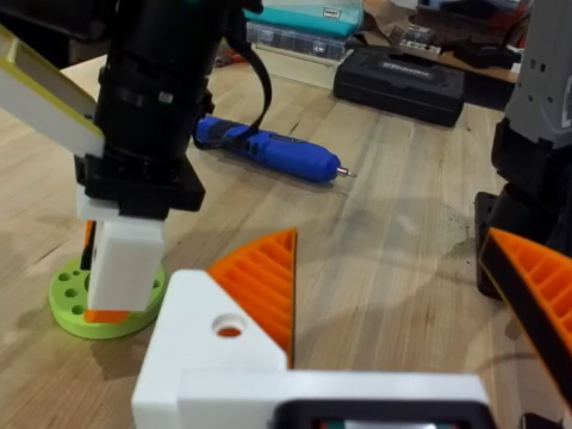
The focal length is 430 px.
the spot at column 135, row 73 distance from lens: 221mm
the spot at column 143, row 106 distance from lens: 227mm
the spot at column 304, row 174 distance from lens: 540mm
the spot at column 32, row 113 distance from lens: 215mm
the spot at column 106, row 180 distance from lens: 224mm
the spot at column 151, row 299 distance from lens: 335mm
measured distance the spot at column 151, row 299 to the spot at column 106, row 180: 140mm
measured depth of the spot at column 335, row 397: 85mm
